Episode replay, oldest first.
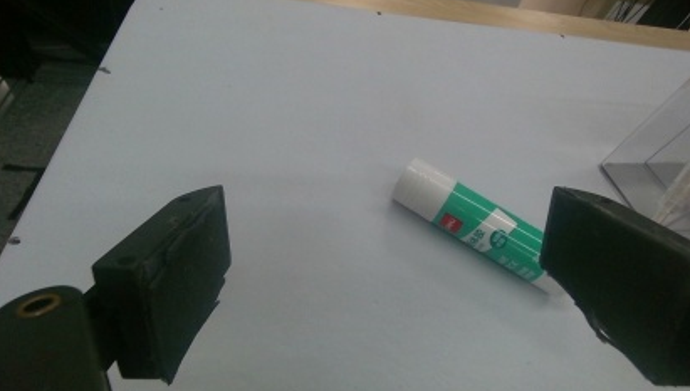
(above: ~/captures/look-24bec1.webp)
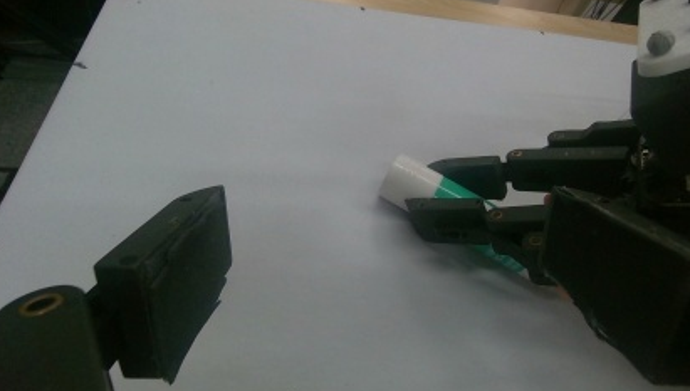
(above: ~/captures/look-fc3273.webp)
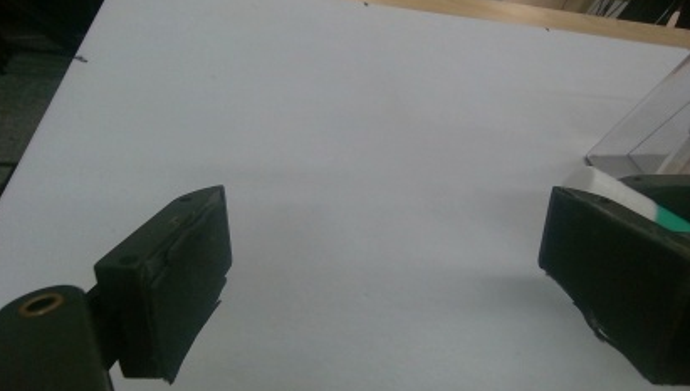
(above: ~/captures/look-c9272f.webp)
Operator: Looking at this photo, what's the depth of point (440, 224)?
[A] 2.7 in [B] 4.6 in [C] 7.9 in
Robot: C
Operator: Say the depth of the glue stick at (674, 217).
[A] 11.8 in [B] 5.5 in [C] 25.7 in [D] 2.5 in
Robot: B
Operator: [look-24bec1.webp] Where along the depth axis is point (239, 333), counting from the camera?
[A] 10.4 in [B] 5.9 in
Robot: B
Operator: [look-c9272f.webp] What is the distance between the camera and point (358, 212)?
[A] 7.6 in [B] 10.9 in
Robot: A
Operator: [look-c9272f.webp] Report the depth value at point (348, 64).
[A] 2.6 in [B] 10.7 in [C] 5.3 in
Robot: B
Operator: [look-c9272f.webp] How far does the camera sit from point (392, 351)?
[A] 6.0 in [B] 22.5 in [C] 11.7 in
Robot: A
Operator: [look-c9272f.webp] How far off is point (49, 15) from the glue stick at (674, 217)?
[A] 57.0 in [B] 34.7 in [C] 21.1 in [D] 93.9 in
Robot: A
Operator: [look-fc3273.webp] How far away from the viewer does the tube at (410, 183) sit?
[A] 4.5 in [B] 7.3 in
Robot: B
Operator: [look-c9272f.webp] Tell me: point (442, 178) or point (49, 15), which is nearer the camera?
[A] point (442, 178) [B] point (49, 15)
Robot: A
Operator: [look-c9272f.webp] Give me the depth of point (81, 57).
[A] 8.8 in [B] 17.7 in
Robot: A
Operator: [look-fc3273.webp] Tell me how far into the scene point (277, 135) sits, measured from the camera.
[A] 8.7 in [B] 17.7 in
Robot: A
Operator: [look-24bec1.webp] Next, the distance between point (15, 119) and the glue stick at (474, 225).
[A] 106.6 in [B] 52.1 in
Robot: B
